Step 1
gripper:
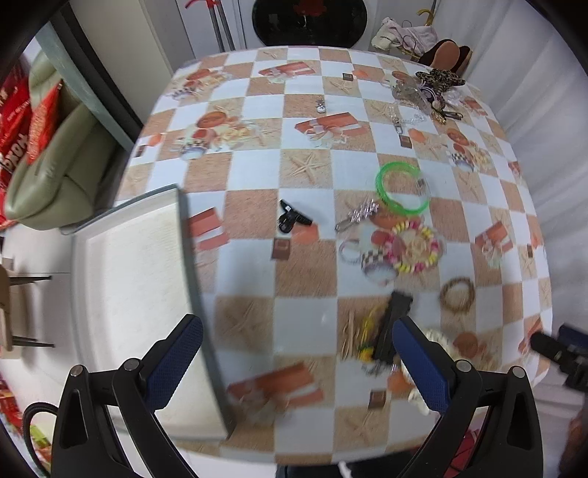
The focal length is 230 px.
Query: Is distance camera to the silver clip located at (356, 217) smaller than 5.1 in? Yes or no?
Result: no
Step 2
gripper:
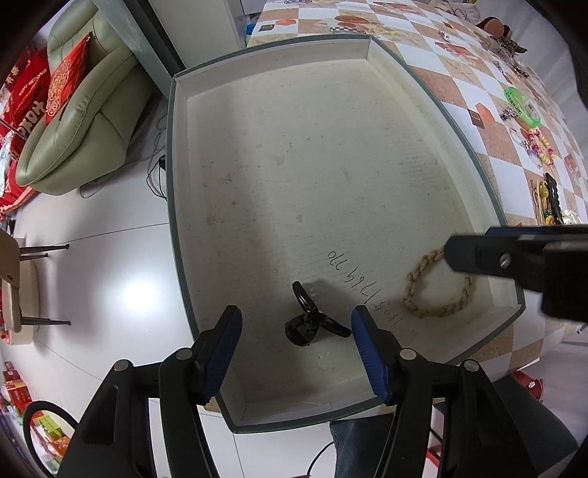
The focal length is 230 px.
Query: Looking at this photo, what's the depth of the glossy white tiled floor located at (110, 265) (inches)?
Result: 30.2 in
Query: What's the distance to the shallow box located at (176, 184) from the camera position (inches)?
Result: 5.3 in
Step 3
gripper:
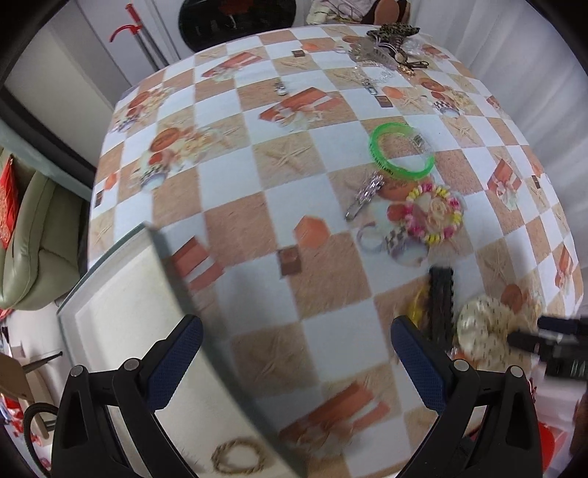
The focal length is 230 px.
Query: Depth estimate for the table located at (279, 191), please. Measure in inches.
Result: 8.6 in
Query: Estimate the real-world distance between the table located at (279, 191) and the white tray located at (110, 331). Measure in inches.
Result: 10.1 in
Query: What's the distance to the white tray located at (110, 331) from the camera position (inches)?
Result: 7.4 in
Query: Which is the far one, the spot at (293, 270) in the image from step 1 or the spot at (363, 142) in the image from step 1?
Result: the spot at (363, 142) in the image from step 1
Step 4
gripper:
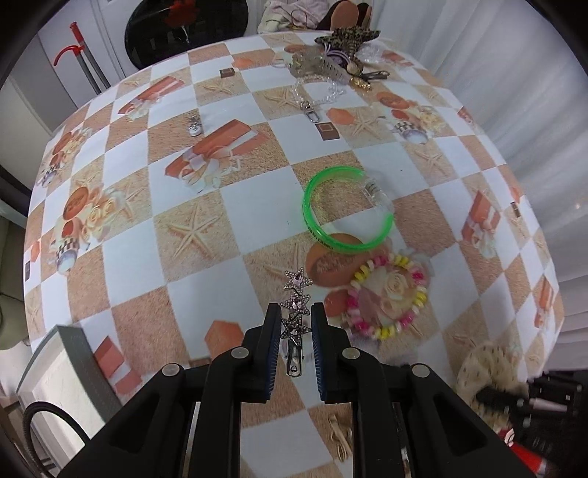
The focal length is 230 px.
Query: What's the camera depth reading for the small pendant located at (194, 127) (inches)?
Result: 7.9 in
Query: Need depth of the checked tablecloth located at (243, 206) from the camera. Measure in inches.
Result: 7.1 in
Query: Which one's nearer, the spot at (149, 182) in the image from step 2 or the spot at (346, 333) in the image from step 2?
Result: the spot at (346, 333) in the image from step 2
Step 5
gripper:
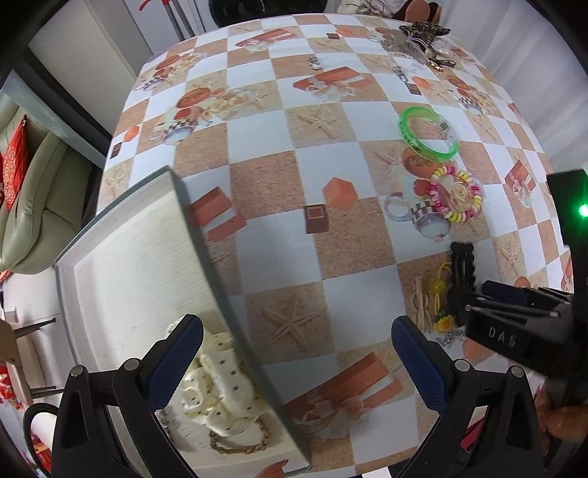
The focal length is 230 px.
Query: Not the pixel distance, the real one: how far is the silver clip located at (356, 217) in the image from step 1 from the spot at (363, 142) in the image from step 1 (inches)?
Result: 4.8 in
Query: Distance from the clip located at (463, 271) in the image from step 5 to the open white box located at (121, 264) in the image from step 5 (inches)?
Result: 13.5 in
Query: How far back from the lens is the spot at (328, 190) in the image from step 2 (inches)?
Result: 5.9 in
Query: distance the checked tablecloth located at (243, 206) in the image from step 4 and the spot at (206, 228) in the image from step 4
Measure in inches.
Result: 1.4 in
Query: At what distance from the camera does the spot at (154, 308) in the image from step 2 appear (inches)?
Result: 28.7 in
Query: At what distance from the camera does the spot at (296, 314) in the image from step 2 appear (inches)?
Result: 5.4 in
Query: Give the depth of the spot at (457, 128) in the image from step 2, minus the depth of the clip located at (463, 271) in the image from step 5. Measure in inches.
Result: -2.1 in
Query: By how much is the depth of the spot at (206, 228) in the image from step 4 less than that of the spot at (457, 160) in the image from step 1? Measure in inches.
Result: 4.4 in
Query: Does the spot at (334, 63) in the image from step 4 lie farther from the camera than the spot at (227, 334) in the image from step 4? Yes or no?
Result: yes
